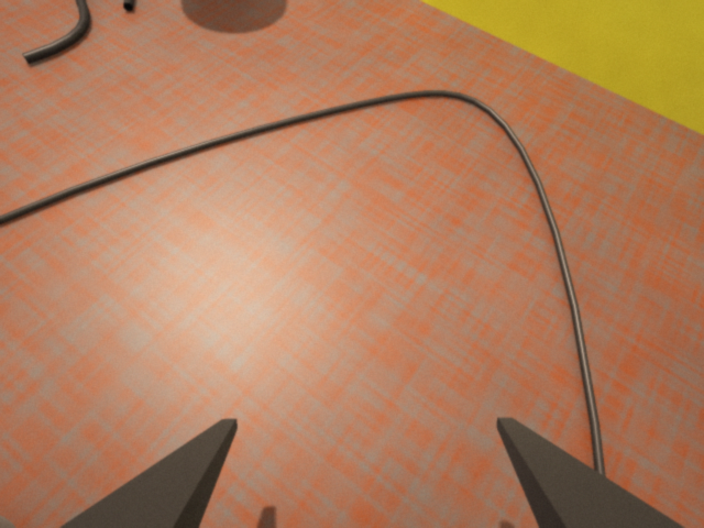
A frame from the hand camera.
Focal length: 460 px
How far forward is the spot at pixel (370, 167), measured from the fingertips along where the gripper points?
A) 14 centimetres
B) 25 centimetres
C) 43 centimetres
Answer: A) 14 centimetres
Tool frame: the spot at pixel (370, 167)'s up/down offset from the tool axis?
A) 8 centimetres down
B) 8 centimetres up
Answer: B) 8 centimetres up
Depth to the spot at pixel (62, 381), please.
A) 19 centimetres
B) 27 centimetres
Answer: A) 19 centimetres
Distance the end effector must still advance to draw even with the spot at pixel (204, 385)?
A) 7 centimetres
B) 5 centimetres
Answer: B) 5 centimetres
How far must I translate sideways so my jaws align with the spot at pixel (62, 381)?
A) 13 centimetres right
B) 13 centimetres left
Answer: B) 13 centimetres left
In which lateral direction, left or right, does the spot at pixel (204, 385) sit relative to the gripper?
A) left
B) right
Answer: A) left
